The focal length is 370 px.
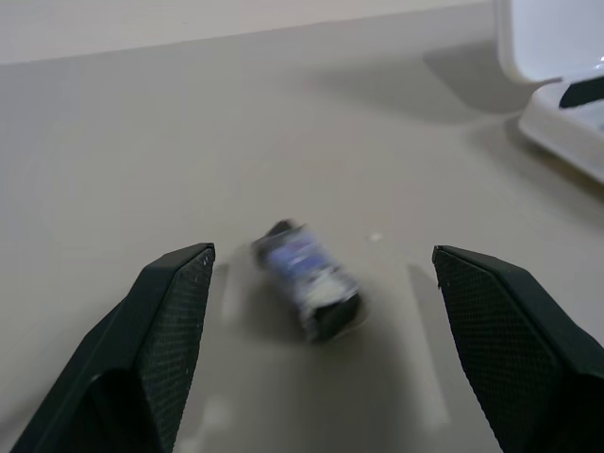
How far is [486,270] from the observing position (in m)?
0.076

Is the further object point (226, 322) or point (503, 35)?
point (503, 35)

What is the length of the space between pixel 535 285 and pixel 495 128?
0.154 metres

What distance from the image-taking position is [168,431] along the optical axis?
0.067 m

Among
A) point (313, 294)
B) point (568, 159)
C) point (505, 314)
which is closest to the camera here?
point (505, 314)

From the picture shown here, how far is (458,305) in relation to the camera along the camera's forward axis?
0.289ft

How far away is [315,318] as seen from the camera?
93 millimetres

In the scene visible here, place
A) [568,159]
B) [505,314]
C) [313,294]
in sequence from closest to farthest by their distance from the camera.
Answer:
[505,314], [313,294], [568,159]

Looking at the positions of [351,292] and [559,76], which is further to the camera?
[559,76]

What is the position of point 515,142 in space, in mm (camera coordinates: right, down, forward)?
(110, -43, 187)

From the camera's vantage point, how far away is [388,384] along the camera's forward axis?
9.7cm

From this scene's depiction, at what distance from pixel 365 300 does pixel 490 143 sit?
0.405 ft

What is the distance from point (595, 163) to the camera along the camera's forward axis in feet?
0.490

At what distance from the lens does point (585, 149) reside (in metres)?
0.152

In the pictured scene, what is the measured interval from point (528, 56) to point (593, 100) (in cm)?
3.9

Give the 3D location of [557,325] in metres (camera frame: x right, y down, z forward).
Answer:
(0.043, 0.016, 0.061)

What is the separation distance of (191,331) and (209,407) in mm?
25

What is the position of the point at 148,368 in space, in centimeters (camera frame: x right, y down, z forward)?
(-2.4, 2.3, 6.0)

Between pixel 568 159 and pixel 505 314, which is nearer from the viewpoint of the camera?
pixel 505 314

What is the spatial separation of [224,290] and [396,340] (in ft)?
0.179

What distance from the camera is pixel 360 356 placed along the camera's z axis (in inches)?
4.04

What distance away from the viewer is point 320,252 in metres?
0.103
